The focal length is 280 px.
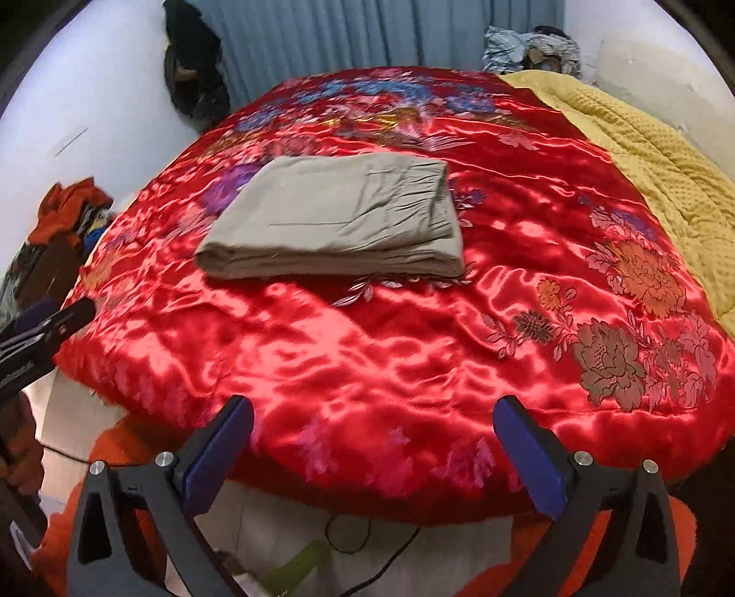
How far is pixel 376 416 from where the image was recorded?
0.202 metres

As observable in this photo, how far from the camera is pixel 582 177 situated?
0.343 meters

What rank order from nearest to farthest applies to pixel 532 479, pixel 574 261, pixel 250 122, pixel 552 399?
pixel 532 479
pixel 552 399
pixel 574 261
pixel 250 122

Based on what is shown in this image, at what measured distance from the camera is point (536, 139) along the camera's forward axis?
0.424 metres

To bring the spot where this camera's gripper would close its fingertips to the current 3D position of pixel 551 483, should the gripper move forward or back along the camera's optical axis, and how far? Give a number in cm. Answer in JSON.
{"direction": "back", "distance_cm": 6.3}

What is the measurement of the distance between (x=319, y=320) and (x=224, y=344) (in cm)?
9.8

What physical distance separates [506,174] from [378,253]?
0.272 m

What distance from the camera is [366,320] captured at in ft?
0.822

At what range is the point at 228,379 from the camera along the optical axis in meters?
0.225

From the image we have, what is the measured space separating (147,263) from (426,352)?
0.439 meters

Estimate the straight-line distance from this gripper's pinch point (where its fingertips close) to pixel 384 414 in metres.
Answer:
0.083

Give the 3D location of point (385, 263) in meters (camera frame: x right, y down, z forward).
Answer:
(0.013, -0.050, 0.269)

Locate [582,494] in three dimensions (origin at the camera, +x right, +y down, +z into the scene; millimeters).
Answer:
(63, 54, 54)

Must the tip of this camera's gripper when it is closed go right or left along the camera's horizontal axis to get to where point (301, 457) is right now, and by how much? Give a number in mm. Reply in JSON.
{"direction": "left", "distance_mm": 55}

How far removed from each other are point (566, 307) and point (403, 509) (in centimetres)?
23.2

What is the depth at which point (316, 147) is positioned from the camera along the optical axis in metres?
0.457

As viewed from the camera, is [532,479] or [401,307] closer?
[532,479]

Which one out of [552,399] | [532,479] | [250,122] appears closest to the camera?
[532,479]

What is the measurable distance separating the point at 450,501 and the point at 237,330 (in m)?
0.244

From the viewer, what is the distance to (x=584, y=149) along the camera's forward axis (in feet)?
1.301

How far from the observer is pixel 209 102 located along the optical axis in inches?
58.47

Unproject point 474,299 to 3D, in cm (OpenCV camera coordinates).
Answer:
(9.5, -1.5, 24.8)

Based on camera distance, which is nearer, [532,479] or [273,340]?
[532,479]

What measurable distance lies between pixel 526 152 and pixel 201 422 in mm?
612

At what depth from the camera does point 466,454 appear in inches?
7.07

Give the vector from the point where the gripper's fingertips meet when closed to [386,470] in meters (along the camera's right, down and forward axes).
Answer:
(0.010, 0.077, 0.056)
